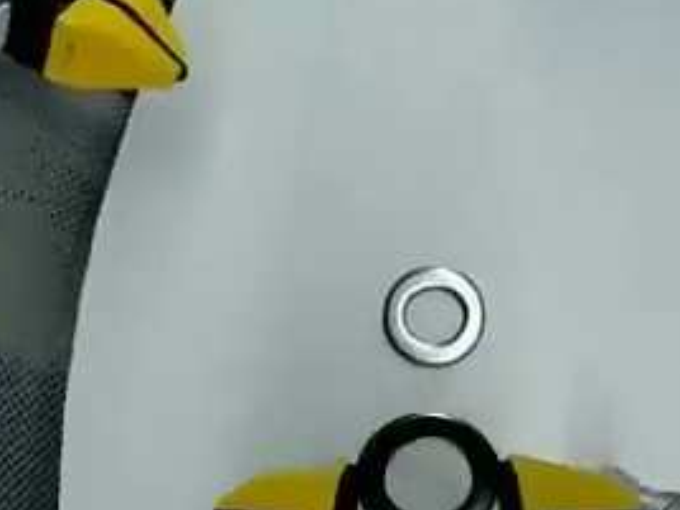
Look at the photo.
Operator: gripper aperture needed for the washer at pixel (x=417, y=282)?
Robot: 3.6 cm
